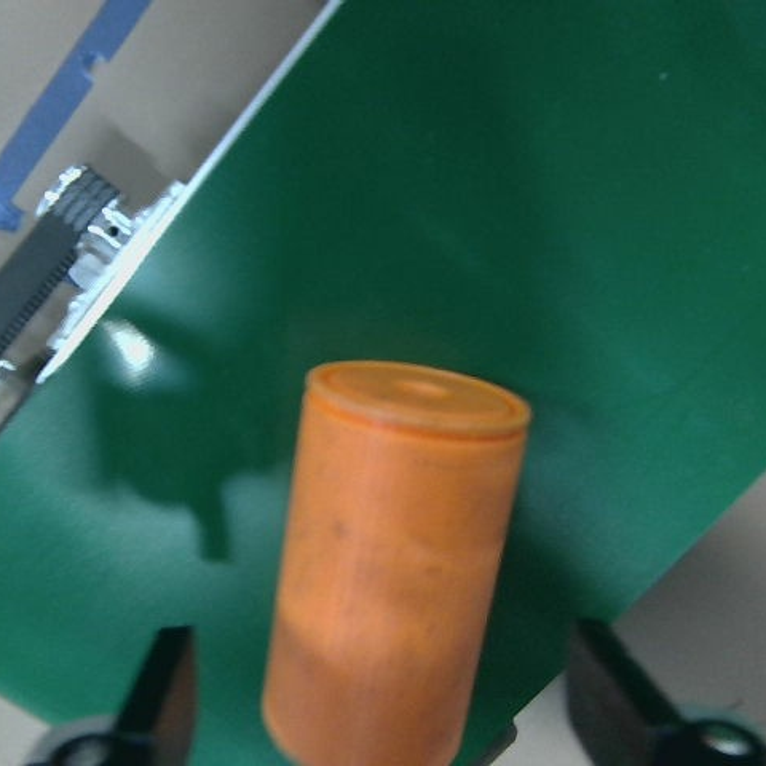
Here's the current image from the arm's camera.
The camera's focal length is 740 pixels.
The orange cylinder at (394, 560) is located 3 centimetres from the end effector's fingertips.
